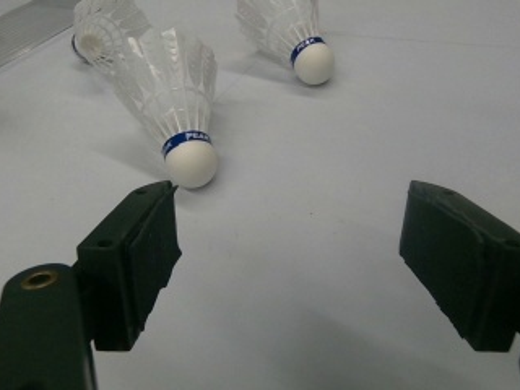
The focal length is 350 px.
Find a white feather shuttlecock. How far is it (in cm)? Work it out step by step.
Pixel: (164, 80)
Endpoints: (164, 31), (164, 160)
Size in the image = 160 - 31 = 129 px
True size ~ 6.9 cm
Depth = focal length * true size / size in the image = 350 * 6.9 / 129 = 18.7 cm
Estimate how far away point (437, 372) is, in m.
0.11
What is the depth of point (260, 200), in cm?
17.3
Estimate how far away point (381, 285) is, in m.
0.14
